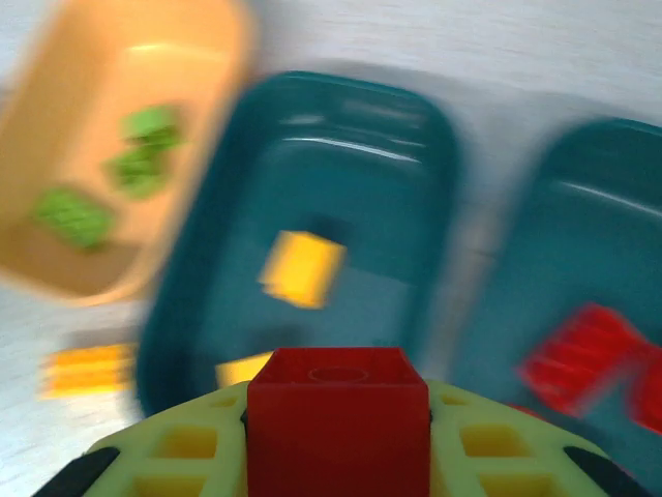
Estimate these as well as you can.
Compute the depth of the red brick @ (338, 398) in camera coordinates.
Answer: Somewhere near 63 mm.
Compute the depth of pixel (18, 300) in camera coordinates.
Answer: Somewhere near 319 mm.
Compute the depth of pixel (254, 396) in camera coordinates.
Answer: Somewhere near 64 mm.
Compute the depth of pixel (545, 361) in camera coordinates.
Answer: Somewhere near 246 mm.
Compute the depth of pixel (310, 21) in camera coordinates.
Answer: Somewhere near 358 mm.
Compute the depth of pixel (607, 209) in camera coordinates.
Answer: Somewhere near 283 mm.
